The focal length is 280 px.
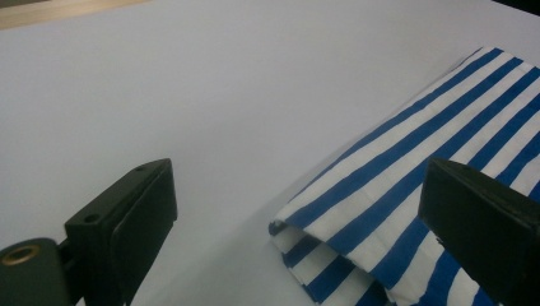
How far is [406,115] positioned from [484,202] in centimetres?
15.5

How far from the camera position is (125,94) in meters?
0.196

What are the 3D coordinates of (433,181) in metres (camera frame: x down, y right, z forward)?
(0.009, 0.053, 0.089)

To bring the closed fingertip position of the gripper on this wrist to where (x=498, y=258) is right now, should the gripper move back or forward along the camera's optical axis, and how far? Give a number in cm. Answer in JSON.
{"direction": "back", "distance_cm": 4.9}

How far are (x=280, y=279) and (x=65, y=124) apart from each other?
0.162 metres

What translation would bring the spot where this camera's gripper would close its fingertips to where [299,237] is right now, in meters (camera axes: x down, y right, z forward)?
(0.035, 0.005, 0.025)

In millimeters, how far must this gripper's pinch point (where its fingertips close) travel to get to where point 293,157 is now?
60

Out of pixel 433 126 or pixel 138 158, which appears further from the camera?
pixel 433 126

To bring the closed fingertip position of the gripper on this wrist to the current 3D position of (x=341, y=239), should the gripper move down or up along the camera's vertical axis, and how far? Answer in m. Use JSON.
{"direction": "down", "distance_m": 0.034}

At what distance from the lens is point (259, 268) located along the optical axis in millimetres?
129

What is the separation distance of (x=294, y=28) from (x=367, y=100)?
0.119m

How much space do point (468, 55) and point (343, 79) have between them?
0.160m

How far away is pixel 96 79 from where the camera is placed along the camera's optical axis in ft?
0.668

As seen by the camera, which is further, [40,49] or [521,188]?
[40,49]

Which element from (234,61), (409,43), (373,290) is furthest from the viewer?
(409,43)

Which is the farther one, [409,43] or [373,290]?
[409,43]

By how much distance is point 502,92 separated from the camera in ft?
0.789

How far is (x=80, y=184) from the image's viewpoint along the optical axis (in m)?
0.148

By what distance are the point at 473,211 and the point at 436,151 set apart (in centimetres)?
12.9

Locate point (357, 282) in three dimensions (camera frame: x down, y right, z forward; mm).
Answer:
(61, 40, 128)

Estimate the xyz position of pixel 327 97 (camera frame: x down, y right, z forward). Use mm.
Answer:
(-43, 45, 215)

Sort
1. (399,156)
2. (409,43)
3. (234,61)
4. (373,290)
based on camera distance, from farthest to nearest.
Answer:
(409,43)
(234,61)
(399,156)
(373,290)

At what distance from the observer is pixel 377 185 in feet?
0.524

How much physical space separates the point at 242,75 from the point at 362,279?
16.7cm

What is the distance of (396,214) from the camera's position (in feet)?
0.489

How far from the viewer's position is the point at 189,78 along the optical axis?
0.215m

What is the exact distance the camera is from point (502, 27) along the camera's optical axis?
343mm
